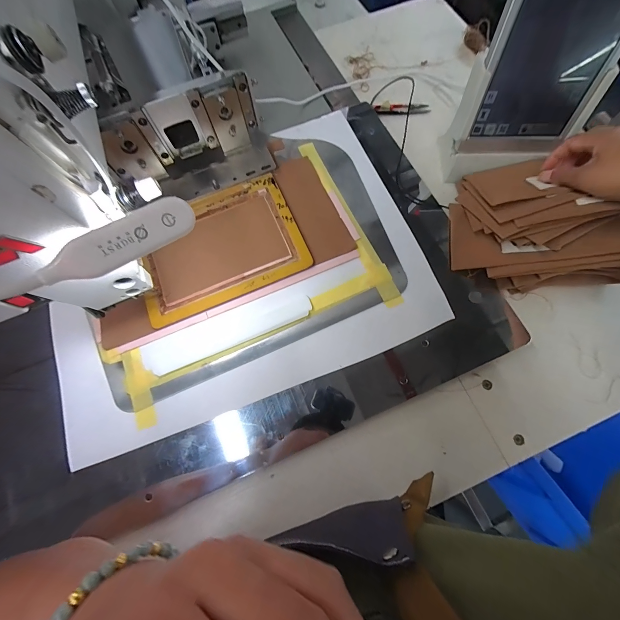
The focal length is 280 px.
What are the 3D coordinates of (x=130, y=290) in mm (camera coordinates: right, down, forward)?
(-186, -20, 291)

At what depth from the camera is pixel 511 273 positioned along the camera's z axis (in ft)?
1.156

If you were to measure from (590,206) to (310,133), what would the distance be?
38.6cm

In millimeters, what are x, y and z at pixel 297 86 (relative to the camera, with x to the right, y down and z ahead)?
(-22, -388, 488)

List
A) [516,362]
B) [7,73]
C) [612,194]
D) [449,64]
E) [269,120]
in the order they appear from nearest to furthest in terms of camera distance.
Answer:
1. [7,73]
2. [612,194]
3. [516,362]
4. [269,120]
5. [449,64]

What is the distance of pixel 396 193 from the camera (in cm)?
42.2

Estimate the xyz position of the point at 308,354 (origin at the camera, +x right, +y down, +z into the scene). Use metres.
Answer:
(-0.002, 0.057, 0.360)

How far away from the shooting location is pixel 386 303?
1.211 feet

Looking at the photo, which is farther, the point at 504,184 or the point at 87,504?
the point at 504,184

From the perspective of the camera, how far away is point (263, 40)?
0.517 metres

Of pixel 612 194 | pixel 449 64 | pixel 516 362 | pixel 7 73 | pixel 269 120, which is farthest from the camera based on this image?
pixel 449 64

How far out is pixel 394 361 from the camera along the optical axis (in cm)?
34.8

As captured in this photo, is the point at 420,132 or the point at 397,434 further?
the point at 420,132

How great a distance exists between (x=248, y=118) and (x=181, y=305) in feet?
0.926

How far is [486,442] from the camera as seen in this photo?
1.097ft

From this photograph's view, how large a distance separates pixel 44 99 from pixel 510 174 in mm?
506

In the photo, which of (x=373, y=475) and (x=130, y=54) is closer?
(x=373, y=475)

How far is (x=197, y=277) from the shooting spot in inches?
16.20

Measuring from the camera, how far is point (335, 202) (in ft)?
1.370

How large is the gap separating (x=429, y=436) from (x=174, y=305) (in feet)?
1.186

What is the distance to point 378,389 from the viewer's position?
342 mm

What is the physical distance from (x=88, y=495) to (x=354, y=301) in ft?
1.242

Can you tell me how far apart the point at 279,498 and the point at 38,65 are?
431mm
